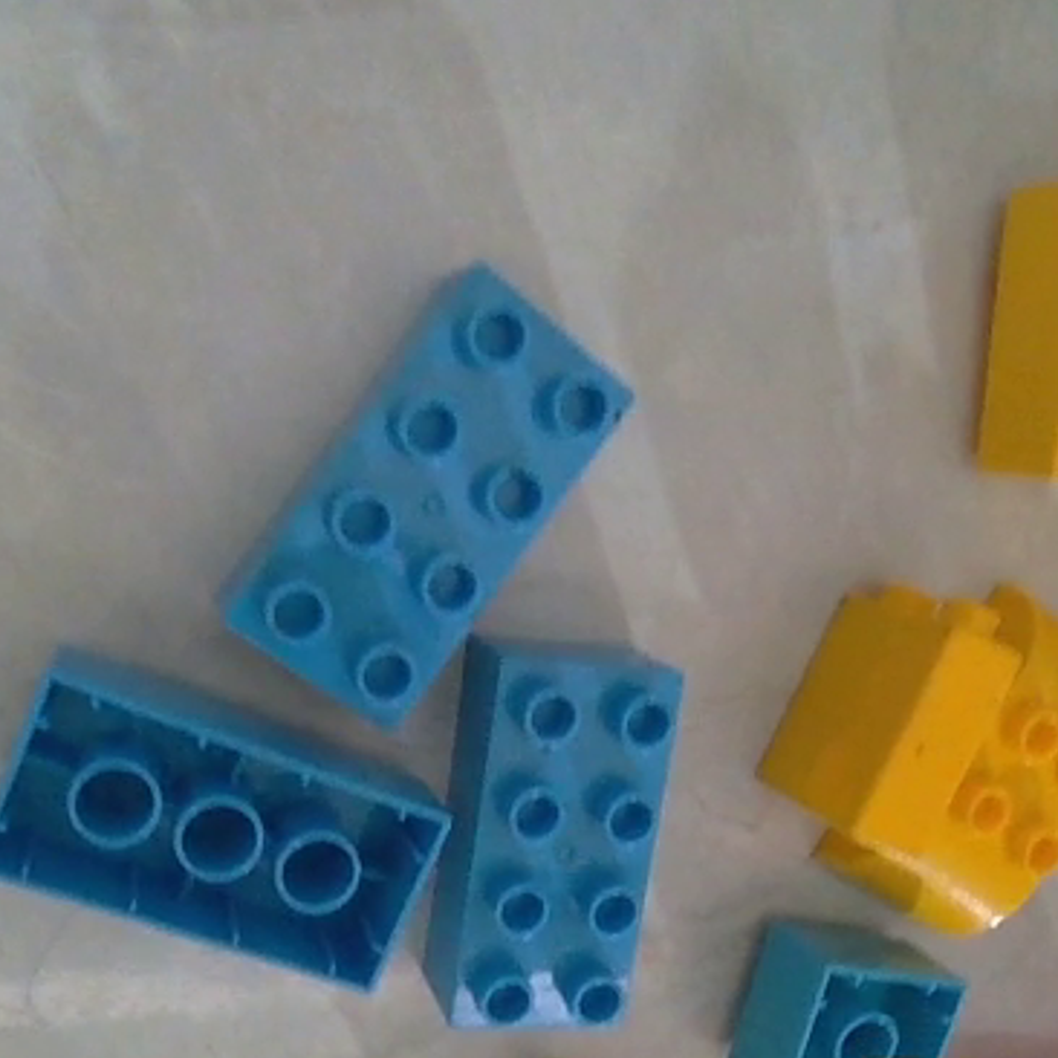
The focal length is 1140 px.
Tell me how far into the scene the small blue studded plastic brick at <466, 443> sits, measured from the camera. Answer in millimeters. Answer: roughly 166 millimeters
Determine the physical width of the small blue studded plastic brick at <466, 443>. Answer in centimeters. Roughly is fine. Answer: roughly 3 centimeters
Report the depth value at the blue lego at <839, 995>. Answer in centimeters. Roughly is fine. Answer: roughly 21 centimeters
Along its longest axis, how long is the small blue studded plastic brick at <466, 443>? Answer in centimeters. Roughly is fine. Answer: roughly 6 centimeters
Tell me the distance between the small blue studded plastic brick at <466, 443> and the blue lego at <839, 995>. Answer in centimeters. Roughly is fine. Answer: roughly 12 centimeters
